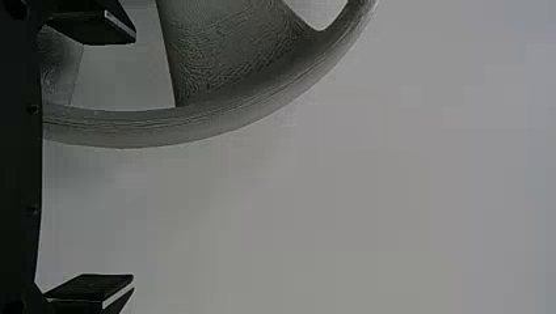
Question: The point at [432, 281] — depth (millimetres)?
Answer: The point at [432, 281] sits about 240 mm away.

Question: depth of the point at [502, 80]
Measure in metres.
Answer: The camera is 0.249 m from the point at [502, 80].

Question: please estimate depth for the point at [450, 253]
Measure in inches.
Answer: It's 9.5 in away.

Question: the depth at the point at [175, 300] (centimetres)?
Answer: Estimated at 22.2 cm.

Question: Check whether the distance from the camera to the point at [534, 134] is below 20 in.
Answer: Yes.

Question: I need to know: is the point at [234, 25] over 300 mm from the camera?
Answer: No.

